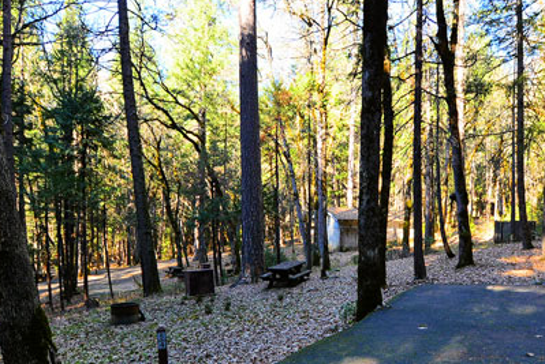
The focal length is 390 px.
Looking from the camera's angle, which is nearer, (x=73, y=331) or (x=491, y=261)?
(x=73, y=331)

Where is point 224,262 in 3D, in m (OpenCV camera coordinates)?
(-3.62, 6.57, 31.26)

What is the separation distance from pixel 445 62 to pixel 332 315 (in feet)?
26.9

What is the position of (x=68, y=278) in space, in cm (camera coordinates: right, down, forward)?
(-975, 487, 1992)

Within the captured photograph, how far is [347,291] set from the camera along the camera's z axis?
11033 mm

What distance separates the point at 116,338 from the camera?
28.8 ft

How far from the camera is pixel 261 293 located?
472 inches

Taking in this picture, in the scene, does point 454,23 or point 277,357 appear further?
point 454,23

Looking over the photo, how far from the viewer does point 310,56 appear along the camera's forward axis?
19112 millimetres

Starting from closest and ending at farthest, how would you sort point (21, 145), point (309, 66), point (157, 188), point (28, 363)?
point (28, 363) → point (21, 145) → point (309, 66) → point (157, 188)

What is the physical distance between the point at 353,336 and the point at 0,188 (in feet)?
16.7

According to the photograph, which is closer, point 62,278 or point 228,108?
point 62,278

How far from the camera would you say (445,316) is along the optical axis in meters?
6.49

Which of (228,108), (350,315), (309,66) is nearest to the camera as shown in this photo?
(350,315)

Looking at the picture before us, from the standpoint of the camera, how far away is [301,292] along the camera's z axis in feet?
38.1

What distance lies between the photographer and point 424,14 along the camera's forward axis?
12.7 meters

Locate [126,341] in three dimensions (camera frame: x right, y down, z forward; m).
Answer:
(-3.07, 3.46, 8.42)

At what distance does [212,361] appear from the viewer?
6.37m

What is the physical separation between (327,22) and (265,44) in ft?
14.2

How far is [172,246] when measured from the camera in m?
45.4

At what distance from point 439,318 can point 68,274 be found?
1844 centimetres

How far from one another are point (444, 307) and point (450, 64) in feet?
25.1

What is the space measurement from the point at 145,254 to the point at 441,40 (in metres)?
11.9
